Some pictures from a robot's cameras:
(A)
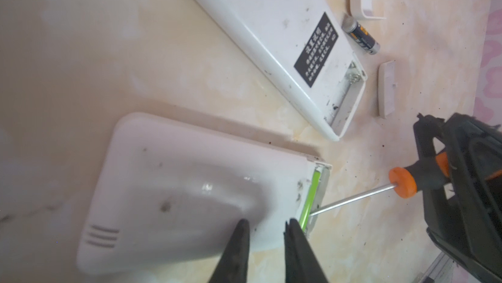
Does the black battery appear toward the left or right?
right
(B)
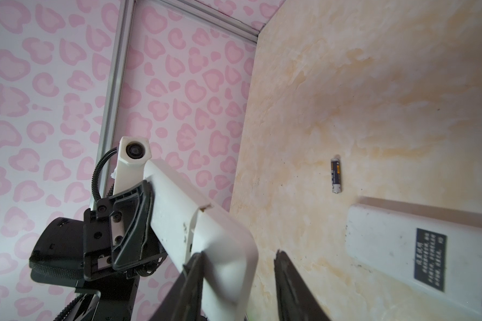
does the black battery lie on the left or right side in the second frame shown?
right
